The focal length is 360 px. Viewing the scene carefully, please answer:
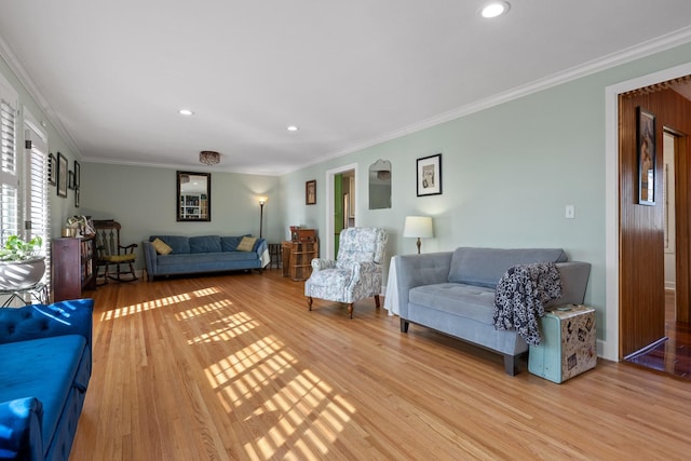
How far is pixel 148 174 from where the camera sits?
7207 mm

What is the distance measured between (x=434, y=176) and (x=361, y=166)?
5.06 ft

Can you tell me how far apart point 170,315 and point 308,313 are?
1588 mm

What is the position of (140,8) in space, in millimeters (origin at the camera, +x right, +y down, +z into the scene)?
(-1194, -1298, 2084)

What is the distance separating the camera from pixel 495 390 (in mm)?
2287

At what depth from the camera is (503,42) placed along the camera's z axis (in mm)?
2500

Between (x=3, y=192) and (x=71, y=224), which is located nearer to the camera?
(x=3, y=192)

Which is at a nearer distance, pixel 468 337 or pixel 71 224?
pixel 468 337

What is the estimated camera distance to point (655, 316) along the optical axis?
10.2ft

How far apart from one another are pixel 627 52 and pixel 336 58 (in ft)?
7.04

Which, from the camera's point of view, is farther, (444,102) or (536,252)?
(444,102)

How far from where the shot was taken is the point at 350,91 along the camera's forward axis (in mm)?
3402

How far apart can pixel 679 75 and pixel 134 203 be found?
7.97 metres

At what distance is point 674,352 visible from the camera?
292cm

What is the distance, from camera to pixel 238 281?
21.6 ft

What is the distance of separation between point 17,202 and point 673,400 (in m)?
4.88

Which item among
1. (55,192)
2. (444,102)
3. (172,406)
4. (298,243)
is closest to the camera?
(172,406)

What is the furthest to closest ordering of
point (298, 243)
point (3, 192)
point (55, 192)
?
point (298, 243), point (55, 192), point (3, 192)

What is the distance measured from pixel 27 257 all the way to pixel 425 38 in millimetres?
2961

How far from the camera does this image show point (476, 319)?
2.71 metres

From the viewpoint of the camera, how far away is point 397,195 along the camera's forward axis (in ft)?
16.0

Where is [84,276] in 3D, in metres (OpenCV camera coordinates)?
(-3.75, 0.67, 5.14)

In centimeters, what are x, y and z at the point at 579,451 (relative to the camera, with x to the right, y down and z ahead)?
(109, 103, 167)
